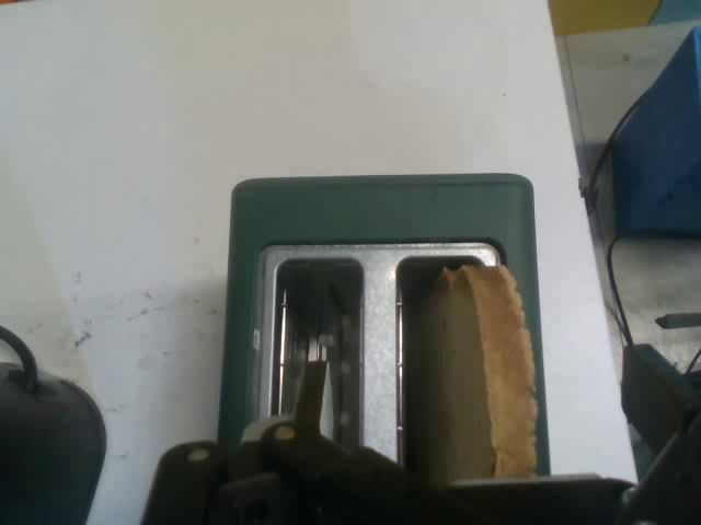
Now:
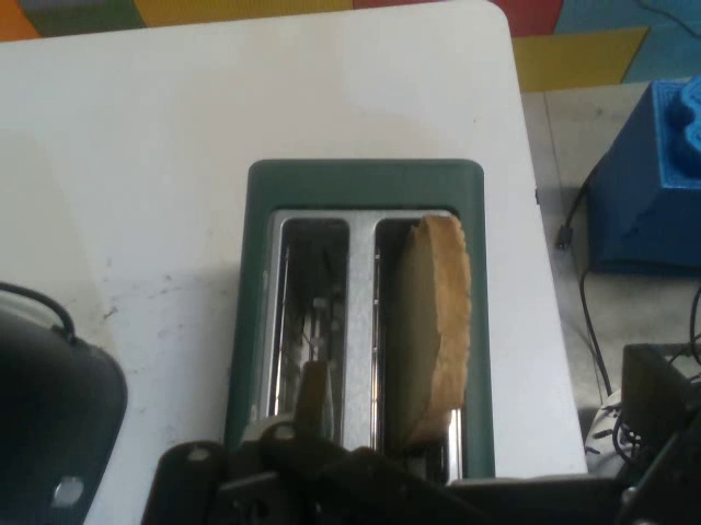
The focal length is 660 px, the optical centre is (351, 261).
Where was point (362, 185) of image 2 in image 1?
[377, 213]
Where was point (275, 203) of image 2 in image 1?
[268, 239]
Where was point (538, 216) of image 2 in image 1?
[582, 211]
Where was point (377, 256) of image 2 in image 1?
[399, 303]
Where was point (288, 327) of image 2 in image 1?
[289, 393]
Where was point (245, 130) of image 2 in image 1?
[232, 114]
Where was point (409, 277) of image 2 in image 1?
[441, 334]
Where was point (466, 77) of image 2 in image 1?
[492, 41]
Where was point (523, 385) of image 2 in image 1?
[567, 417]
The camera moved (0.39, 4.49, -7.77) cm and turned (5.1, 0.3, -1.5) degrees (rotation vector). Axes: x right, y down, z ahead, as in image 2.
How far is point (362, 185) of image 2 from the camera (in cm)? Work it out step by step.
Match in image 1: (377, 213)
Lens distortion: small
With the camera's turn undone = (377, 213) rotated by (-5.1, -0.3, 1.5) degrees = (374, 272)
Shift in y = 272 - 185 = 87 px
Pixels from centre = 272 - 261 = 11 px
Depth = (focal length · move down - pixels from centre · move ahead) / shift = (660 · 4.49 - 11 · (-7.77)) / 87 = (2963.4 - (-85.47)) / 87 = 3048.87 / 87 = 35.0 cm
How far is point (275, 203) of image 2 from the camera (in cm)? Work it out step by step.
Match in image 1: (268, 239)
Lens distortion: small
With the camera's turn undone = (268, 239) rotated by (-5.1, -0.3, 1.5) degrees = (264, 296)
Shift in y = 296 - 203 = 93 px
Pixels from centre = 296 - 261 = 35 px
Depth = (focal length · move down - pixels from centre · move ahead) / shift = (660 · 4.49 - 35 · (-7.77)) / 93 = (2963.4 - (-271.95)) / 93 = 3235.35 / 93 = 34.8 cm
